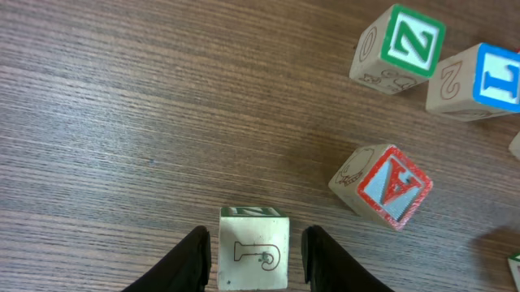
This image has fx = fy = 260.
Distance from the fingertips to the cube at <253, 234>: 0.6 in.
